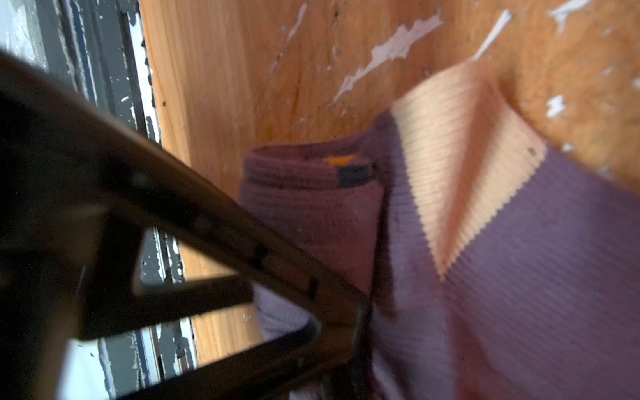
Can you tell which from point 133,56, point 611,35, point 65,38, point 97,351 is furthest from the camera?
point 97,351

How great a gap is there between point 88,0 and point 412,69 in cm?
20.0

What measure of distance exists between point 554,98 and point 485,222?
0.03 metres

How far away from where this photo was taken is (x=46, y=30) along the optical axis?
6.89 inches

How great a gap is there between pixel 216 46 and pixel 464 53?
0.321 ft

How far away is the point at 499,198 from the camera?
0.07 meters

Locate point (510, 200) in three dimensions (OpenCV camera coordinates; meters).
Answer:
(0.051, 0.000, 0.073)

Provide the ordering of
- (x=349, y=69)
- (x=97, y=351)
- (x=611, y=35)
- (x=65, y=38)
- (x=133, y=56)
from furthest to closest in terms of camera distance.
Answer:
(x=97, y=351), (x=65, y=38), (x=133, y=56), (x=349, y=69), (x=611, y=35)

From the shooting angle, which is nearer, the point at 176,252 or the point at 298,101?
the point at 298,101

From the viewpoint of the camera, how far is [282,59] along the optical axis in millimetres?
101

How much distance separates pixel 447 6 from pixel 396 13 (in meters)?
0.01

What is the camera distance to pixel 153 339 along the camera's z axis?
7.08 inches

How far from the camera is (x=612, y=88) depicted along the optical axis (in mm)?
66

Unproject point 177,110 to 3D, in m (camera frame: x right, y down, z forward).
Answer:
(-0.073, -0.043, 0.130)

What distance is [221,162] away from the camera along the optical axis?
0.12 m

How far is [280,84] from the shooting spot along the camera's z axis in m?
0.10

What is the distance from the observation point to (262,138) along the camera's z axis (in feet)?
0.36

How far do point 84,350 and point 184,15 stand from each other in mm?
287

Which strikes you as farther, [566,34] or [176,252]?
[176,252]

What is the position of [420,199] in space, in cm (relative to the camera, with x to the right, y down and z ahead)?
(2.9, 0.0, 7.7)

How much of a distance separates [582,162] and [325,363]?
8.3 cm

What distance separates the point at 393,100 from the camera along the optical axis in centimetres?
8.6

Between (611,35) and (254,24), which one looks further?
(254,24)
